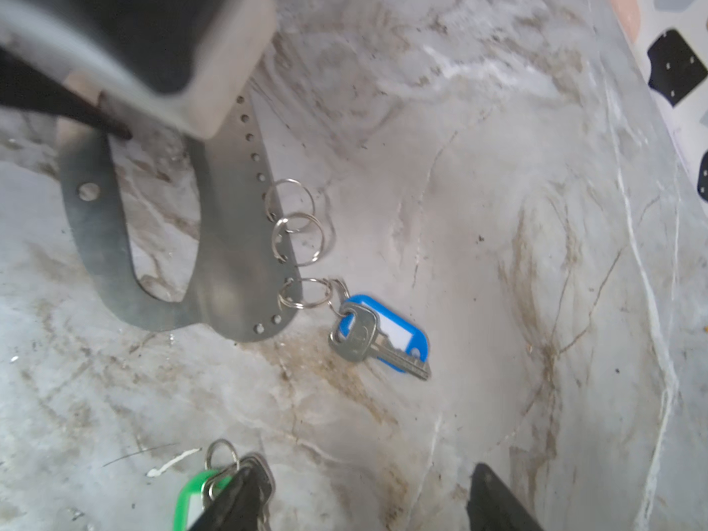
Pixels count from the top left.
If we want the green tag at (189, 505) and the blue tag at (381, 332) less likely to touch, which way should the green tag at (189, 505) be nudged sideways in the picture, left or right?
left
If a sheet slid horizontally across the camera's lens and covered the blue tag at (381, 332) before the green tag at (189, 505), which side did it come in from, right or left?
right
